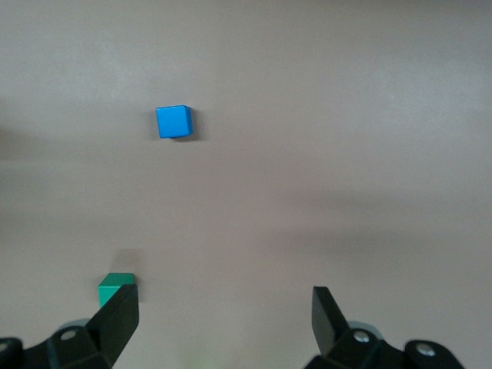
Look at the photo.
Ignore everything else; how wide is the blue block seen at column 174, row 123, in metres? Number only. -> 0.055
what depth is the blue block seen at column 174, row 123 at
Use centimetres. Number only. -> 48.6
